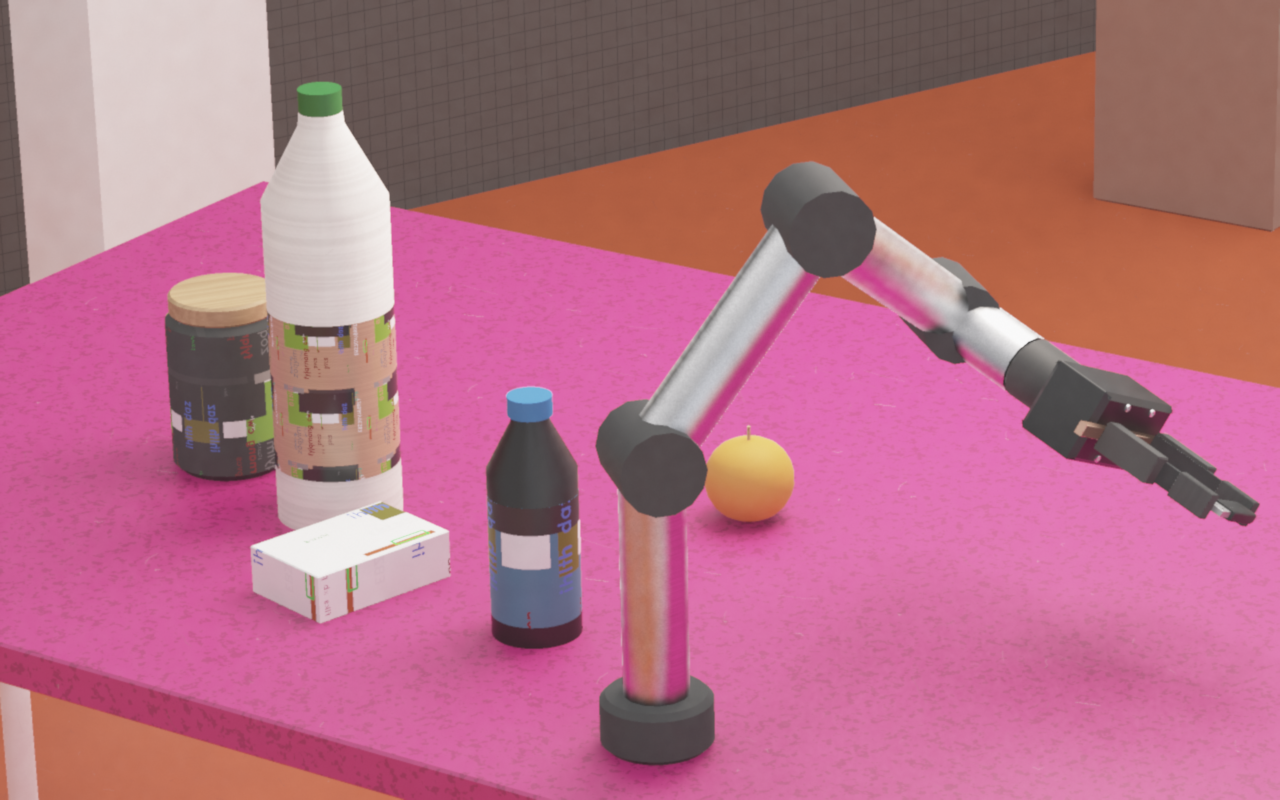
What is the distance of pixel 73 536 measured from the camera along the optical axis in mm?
3096

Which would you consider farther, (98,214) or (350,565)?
(98,214)

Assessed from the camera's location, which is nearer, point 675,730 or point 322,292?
point 675,730

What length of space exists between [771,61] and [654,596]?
361.7 centimetres

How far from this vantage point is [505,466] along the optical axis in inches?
112.88

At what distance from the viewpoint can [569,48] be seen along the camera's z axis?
607.0 centimetres

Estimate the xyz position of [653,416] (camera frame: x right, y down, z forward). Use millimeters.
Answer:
(8, 10, 2679)

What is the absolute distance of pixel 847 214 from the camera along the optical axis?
8.672 feet

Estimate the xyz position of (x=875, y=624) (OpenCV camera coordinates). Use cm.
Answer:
(15.5, 14.8, 292.7)

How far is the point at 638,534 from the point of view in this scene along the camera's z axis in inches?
106.13

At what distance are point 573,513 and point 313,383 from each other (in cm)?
25.7

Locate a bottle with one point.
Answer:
(330, 321)

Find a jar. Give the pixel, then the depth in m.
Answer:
[220, 377], 3.149 m

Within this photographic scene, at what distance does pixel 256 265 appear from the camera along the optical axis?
361.4cm

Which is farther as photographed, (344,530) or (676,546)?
(344,530)

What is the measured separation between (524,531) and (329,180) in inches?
11.85

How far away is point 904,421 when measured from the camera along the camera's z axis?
3.263 metres

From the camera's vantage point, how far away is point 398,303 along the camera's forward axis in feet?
11.557

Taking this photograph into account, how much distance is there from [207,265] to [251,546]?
26.38 inches
